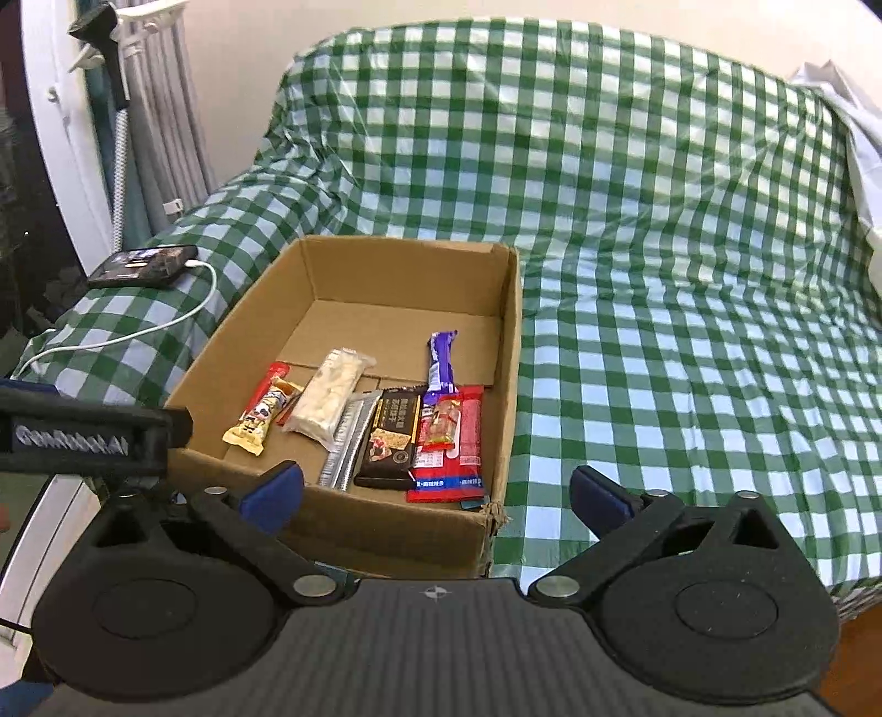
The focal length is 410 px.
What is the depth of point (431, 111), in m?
0.62
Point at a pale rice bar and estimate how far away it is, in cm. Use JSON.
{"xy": [331, 389], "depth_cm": 38.8}
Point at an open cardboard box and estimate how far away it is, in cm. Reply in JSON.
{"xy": [512, 330], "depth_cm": 35.9}
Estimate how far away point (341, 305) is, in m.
0.54
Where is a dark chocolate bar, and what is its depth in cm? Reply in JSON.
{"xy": [392, 436], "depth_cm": 36.4}
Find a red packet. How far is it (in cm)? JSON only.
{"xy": [462, 441], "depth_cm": 35.9}
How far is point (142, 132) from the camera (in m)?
0.59
